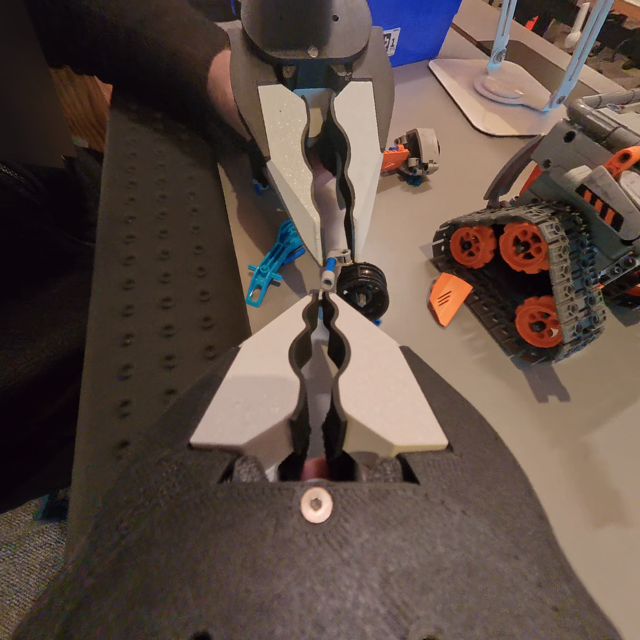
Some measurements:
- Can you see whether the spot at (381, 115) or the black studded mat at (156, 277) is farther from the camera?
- The black studded mat at (156, 277)
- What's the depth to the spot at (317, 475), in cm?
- Approx. 15.6 centimeters
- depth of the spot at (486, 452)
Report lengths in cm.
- Approx. 6.2 centimeters
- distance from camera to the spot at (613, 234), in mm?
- Approx. 155 millimeters
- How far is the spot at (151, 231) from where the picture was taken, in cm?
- Approx. 20.9 centimeters
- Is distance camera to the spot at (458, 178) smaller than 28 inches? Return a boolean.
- True
